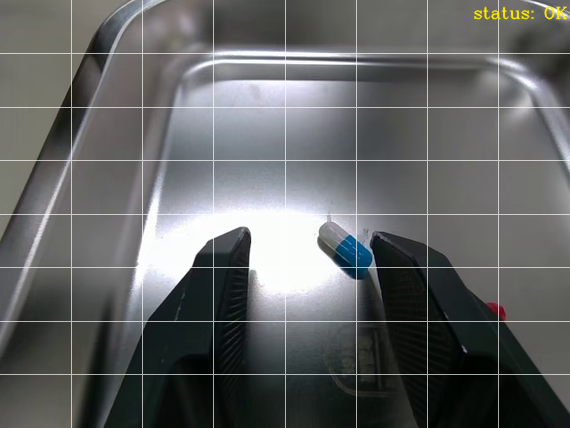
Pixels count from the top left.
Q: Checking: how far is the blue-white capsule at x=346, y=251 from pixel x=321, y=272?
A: 1.1 centimetres
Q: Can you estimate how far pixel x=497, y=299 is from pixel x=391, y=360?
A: 4.1 centimetres
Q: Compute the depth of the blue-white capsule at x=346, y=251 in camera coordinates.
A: 10.5 centimetres
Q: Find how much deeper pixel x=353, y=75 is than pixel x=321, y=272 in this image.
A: 4.4 centimetres
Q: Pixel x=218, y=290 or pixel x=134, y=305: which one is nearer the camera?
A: pixel x=218, y=290
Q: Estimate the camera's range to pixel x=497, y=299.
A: 10.6 centimetres
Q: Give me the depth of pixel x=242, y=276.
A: 9.1 centimetres
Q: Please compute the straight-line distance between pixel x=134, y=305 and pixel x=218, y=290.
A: 4.4 centimetres
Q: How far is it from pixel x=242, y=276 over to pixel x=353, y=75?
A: 10.6 centimetres
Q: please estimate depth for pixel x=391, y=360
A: 9.4 centimetres
